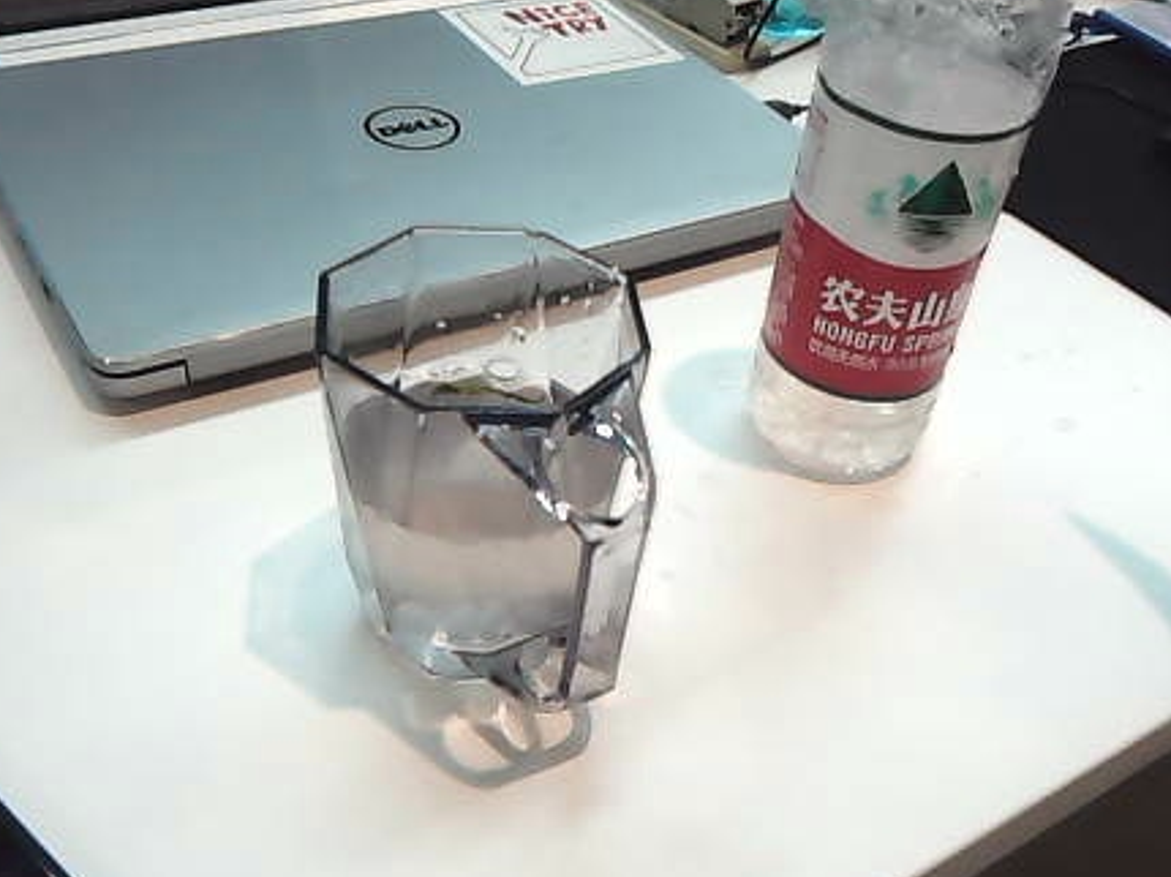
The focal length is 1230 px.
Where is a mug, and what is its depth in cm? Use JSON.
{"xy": [488, 483], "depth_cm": 27.7}
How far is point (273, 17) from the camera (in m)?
0.625
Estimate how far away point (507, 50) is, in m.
0.588
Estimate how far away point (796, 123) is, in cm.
61.2
